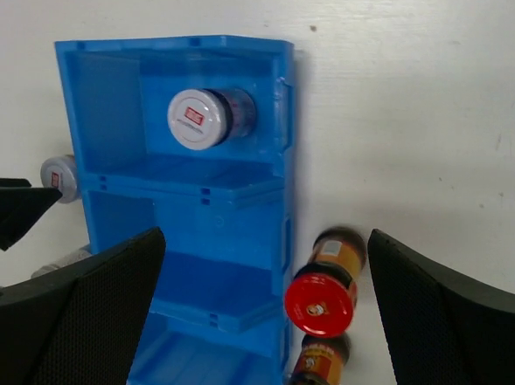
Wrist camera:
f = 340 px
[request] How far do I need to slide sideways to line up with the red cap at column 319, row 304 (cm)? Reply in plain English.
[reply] Relative to the jaws, the side-to-side position of the red cap at column 319, row 304 is 4.2 cm right.
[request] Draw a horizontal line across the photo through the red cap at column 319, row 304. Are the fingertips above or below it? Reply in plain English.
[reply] The fingertips appear above the red cap at column 319, row 304 in the photo.
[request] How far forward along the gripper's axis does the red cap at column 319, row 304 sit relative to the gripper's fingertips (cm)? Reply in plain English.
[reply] In the pointing direction, the distance still to close between the jaws and the red cap at column 319, row 304 is 4.0 cm.
